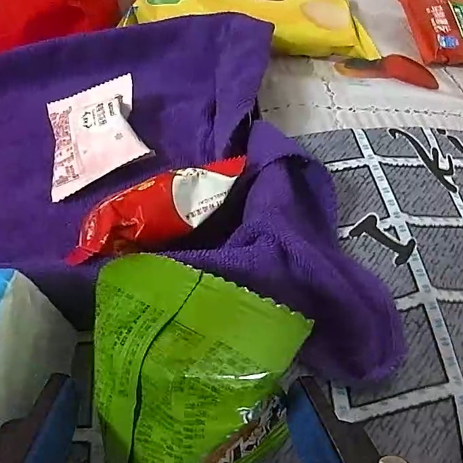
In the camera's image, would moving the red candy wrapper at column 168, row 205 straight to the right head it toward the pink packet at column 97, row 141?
no
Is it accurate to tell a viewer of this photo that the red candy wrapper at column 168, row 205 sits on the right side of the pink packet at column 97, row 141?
yes
